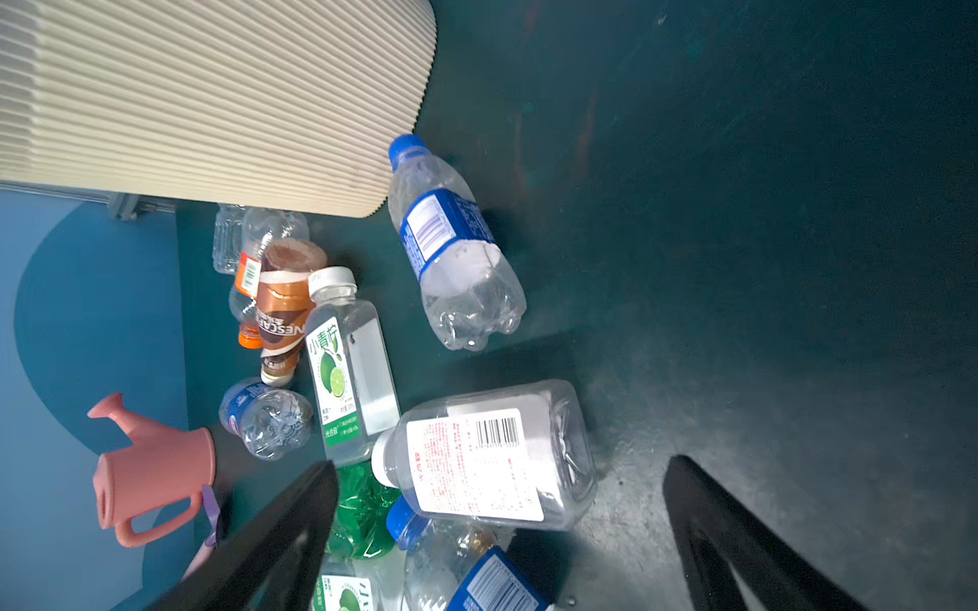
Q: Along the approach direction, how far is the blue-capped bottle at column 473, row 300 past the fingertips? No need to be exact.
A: Around 10 centimetres to go.
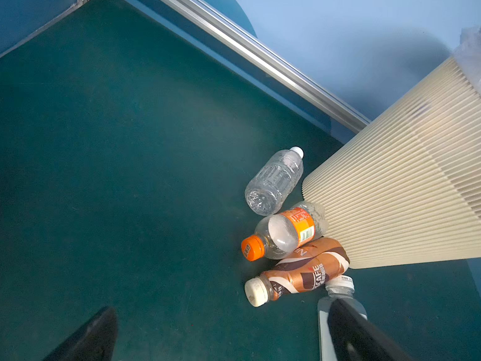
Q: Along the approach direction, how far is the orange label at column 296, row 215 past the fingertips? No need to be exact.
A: Around 20 centimetres to go.
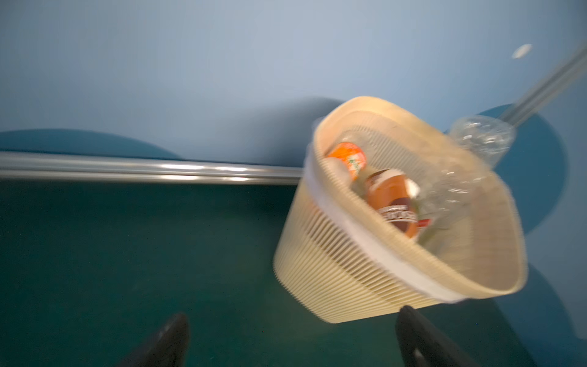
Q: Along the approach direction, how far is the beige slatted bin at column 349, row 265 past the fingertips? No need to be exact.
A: Around 11 centimetres to go.
